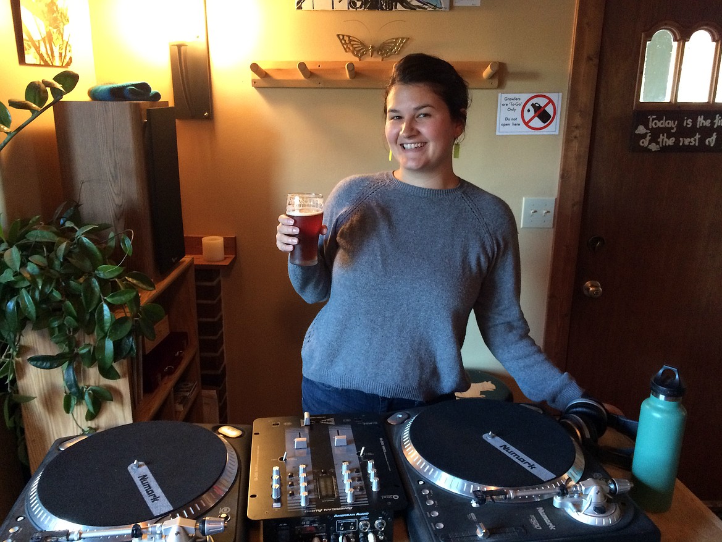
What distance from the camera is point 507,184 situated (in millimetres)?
2191

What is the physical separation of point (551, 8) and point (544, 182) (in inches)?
23.7

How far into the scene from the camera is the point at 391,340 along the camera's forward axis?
1.27 metres

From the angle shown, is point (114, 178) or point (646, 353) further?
point (646, 353)

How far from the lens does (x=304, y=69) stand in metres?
1.94

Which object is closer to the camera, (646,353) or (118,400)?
(118,400)

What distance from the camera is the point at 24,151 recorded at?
4.72ft

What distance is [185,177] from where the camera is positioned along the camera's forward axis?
2157 millimetres

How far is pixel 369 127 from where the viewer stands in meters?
2.11

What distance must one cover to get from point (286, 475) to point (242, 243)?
148cm

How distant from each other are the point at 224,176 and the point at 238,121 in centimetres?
21

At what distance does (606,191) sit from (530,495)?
65.0 inches

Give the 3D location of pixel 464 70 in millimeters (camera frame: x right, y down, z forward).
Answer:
(364, -703, 2039)

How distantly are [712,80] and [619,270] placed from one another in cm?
75

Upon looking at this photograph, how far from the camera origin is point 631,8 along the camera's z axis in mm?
2019

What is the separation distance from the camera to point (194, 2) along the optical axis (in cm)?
198

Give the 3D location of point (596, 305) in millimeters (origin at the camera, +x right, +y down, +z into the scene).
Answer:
(932, 137, 2292)

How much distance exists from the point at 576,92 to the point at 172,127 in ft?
4.57

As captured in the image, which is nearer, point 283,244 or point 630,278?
point 283,244

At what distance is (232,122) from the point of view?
2.11m

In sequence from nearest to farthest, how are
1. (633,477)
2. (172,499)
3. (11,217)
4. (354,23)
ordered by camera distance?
(172,499), (633,477), (11,217), (354,23)

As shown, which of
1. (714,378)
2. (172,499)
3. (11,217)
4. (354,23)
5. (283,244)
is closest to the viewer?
(172,499)

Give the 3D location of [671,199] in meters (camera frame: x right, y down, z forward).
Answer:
(1.17, -0.27, 2.18)
